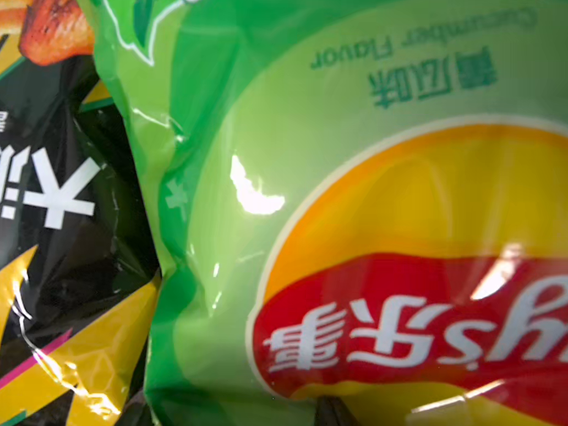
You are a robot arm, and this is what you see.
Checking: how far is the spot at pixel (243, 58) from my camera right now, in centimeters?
7.6 centimeters or so.
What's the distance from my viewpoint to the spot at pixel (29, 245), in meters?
0.104 meters or so.
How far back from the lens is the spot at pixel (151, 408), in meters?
It's about 0.083 meters away.
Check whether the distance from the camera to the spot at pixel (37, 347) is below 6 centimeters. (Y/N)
N
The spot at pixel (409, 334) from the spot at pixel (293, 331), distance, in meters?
About 0.023 meters, straight-line.
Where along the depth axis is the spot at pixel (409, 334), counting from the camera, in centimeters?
It's roughly 7.9 centimeters from the lens.
